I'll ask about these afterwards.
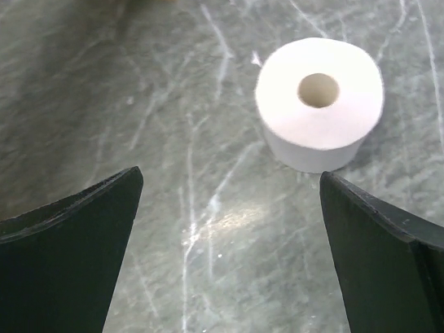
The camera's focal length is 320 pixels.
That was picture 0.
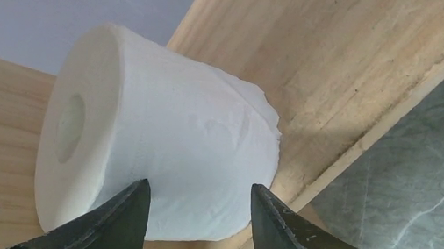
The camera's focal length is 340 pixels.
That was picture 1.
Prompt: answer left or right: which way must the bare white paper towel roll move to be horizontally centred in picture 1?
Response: right

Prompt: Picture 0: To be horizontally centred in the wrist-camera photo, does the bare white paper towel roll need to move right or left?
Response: left

